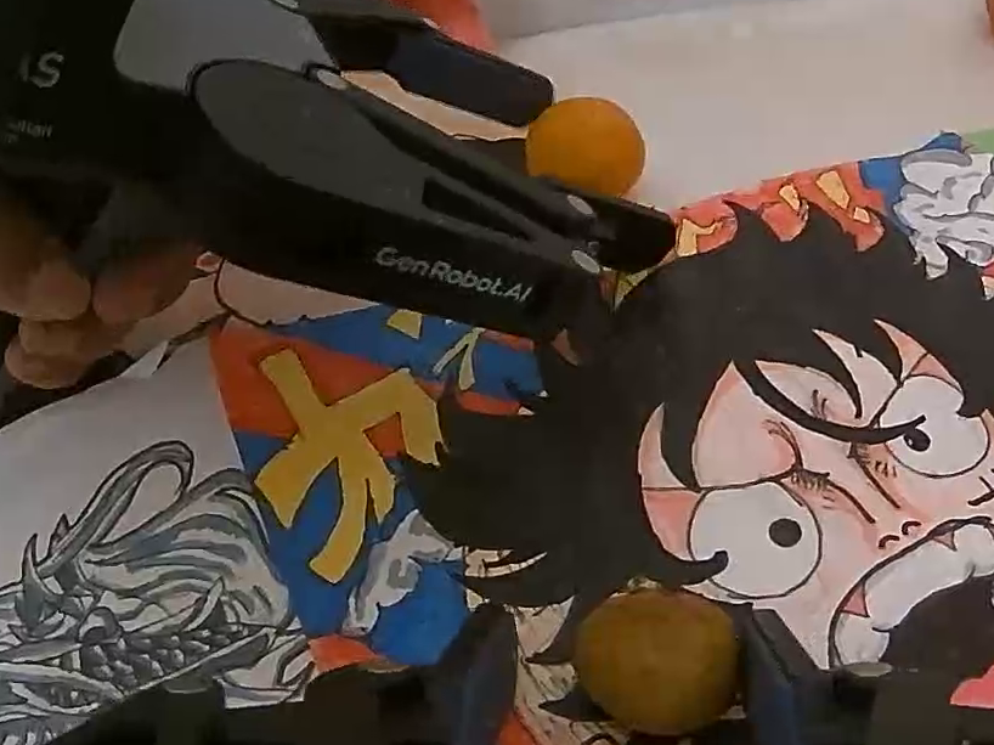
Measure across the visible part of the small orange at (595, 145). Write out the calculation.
True span: about 3.4 cm
Edges: (529, 129), (645, 157)
Apparent span = sqrt((645 - 529)^2 + (157 - 129)^2) = 119 px
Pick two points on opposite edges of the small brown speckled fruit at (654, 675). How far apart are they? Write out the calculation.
True span: about 2.5 cm
Edges: (652, 734), (659, 589)
Apparent span = sqrt((659 - 652)^2 + (734 - 589)^2) = 145 px
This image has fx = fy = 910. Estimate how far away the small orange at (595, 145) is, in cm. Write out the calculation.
Depth = focal length * true span / apparent span = 910 * 3.4 / 119 = 26.0 cm
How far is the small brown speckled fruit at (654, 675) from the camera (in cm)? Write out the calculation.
Depth = focal length * true span / apparent span = 910 * 2.5 / 145 = 15.7 cm
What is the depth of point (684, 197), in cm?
26.9
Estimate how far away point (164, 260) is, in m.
0.154
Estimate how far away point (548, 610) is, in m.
0.172
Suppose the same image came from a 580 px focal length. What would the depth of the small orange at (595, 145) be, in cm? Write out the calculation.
Depth = focal length * true span / apparent span = 580 * 3.4 / 119 = 16.6 cm
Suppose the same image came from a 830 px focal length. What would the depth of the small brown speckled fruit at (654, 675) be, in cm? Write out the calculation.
Depth = focal length * true span / apparent span = 830 * 2.5 / 145 = 14.3 cm
